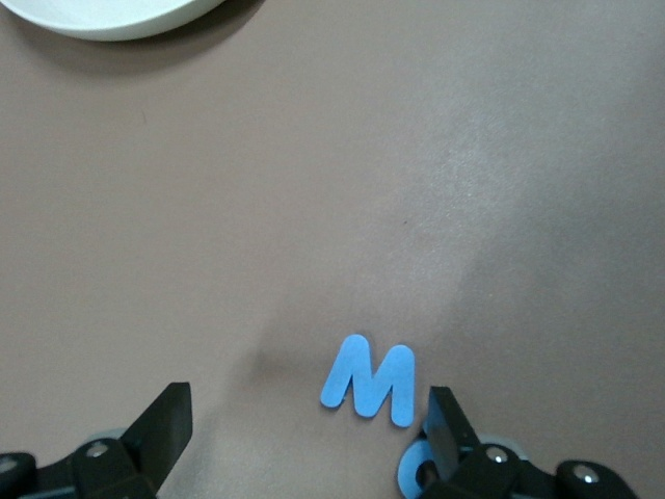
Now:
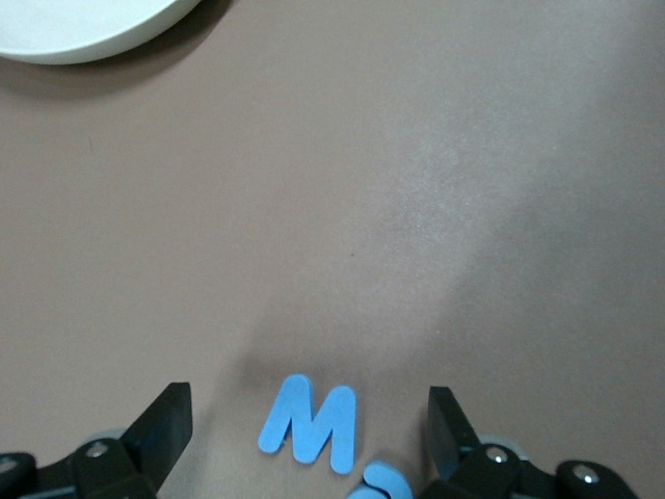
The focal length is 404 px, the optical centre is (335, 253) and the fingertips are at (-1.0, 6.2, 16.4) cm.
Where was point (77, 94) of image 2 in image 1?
[126, 69]
